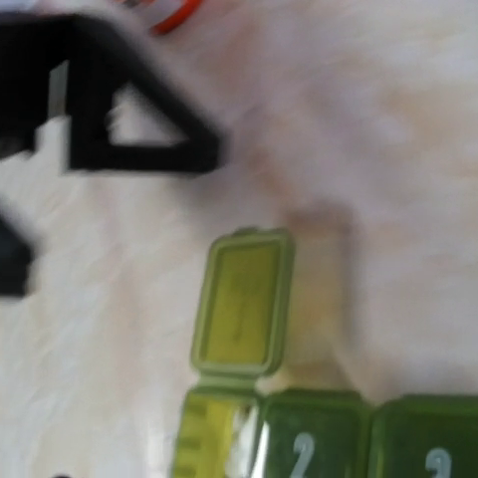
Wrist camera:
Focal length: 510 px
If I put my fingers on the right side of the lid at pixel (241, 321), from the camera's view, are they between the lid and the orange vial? No.
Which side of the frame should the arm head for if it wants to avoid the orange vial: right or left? Right.
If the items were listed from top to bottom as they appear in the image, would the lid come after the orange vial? Yes.
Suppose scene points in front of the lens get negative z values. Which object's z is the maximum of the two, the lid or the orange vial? The lid.
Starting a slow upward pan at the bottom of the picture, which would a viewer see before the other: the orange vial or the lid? The lid.
